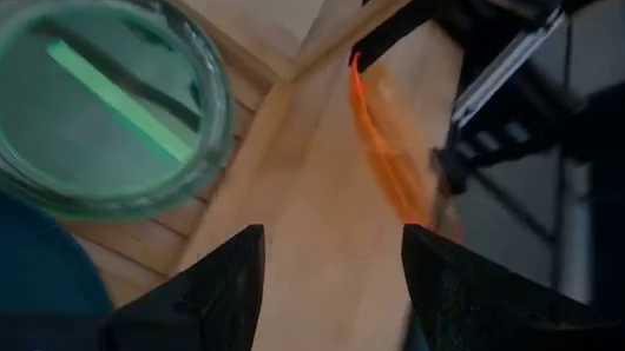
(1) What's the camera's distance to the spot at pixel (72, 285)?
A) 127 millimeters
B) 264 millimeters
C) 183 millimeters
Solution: C
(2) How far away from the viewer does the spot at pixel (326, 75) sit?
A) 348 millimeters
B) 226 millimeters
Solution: A
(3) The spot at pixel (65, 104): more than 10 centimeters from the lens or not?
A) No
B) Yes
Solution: B
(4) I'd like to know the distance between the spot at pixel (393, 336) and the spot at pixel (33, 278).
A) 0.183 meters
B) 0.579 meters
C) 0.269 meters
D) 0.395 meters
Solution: C
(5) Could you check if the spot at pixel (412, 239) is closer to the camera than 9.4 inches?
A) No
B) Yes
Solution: B
